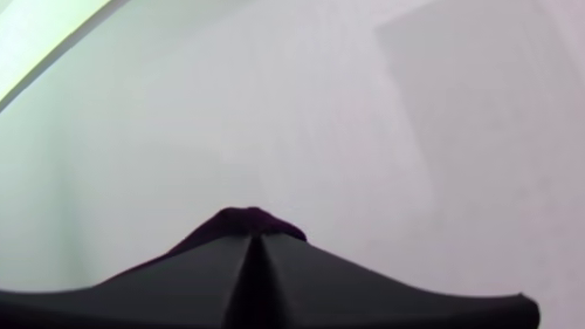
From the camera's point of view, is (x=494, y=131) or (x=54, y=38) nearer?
(x=494, y=131)

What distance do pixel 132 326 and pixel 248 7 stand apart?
0.670 meters

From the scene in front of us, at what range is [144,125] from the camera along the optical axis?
0.711 meters

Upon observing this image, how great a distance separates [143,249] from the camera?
683mm

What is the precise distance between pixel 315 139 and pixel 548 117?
0.324m

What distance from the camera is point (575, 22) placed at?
1.379ft

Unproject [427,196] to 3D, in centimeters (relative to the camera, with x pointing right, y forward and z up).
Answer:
(17.3, 49.6, -4.2)

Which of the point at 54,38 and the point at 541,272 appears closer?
the point at 541,272

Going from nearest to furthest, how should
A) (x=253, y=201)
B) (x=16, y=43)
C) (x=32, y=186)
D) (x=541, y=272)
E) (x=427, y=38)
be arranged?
1. (x=541, y=272)
2. (x=427, y=38)
3. (x=253, y=201)
4. (x=32, y=186)
5. (x=16, y=43)

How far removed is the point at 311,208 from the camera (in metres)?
0.562

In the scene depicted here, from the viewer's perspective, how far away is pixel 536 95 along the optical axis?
443mm

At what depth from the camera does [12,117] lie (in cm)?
95.9

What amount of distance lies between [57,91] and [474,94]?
90.4 cm

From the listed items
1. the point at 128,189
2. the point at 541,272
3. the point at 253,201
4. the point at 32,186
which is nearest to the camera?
the point at 541,272

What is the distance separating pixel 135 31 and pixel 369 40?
494 millimetres

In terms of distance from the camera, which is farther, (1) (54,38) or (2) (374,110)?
(1) (54,38)

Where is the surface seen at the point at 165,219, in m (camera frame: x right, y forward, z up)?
(-0.218, 0.668, -0.098)

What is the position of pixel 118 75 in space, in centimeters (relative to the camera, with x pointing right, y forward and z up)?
(-35.8, 76.2, 18.1)

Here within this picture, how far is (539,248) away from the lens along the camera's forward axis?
0.425 m

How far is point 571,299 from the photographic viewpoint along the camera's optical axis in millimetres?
397

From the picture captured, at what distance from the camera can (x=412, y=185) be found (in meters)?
0.506

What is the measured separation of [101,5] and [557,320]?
3.478 feet

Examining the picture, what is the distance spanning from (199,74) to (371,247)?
0.404 m
